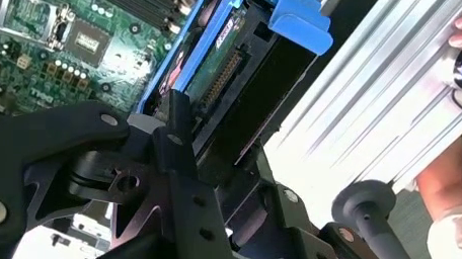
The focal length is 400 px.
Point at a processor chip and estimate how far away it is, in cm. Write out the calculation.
Location: (88, 42)
Edges: (69, 34), (105, 52)
Span in pixels = √((105 - 69)² + (52 - 34)²) = 40 px
True span ≈ 4.1 cm
Distance = focal length · true span / span in pixels = 400 · 4.1 / 40 = 41.0 cm
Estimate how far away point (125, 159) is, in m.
0.107
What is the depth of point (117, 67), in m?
0.438
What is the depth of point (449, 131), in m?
0.472
